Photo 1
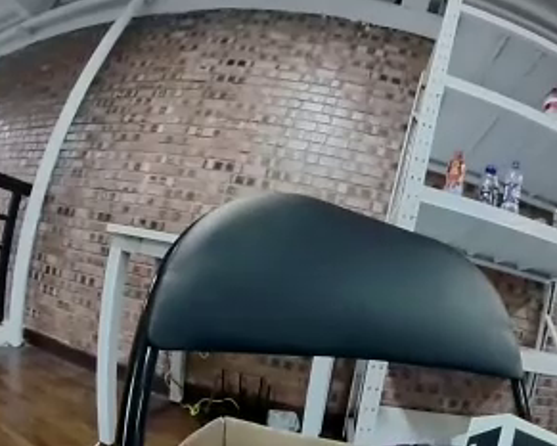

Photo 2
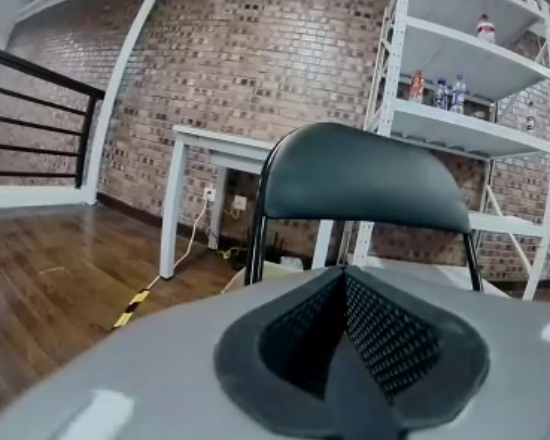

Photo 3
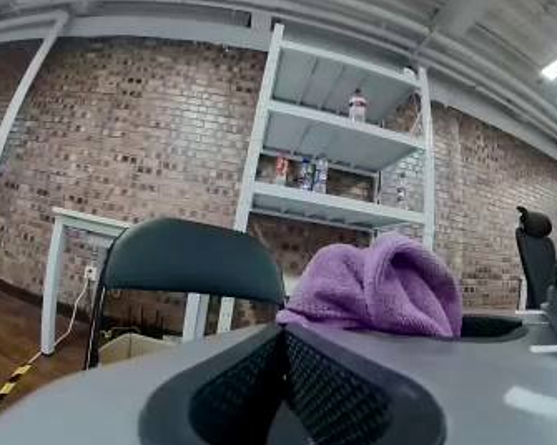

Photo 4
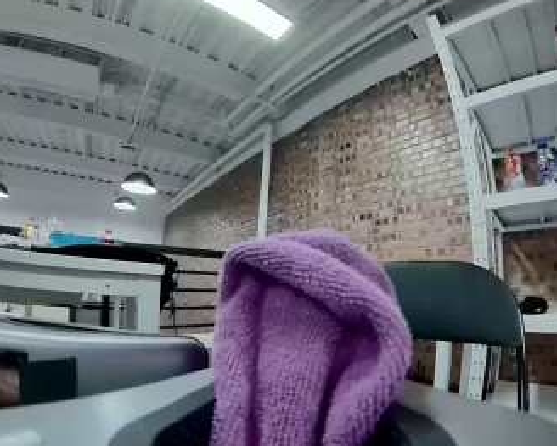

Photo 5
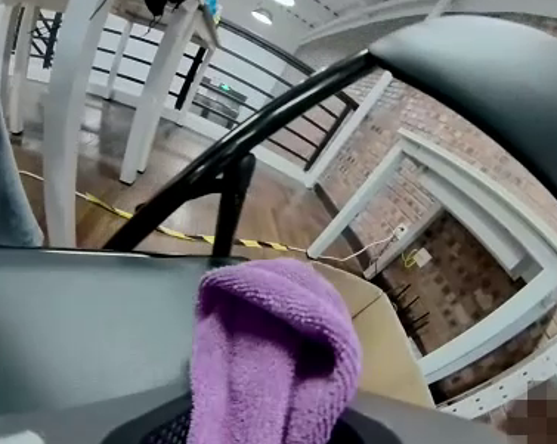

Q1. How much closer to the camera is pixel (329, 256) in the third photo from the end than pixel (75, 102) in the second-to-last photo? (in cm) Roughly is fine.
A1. 278 cm

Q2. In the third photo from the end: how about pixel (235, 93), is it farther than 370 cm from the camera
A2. no

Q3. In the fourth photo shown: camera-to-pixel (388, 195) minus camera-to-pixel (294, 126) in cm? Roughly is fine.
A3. about -105 cm

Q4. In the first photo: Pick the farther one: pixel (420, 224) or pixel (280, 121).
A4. pixel (280, 121)

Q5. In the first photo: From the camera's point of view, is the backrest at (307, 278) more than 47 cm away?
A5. no

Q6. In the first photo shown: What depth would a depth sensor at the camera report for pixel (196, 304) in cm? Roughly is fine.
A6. about 25 cm

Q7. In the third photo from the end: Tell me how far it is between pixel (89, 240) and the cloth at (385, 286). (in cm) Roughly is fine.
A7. about 139 cm

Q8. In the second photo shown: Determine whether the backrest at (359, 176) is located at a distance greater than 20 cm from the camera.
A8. yes

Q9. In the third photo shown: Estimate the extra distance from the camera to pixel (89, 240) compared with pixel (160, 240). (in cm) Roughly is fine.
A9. about 52 cm

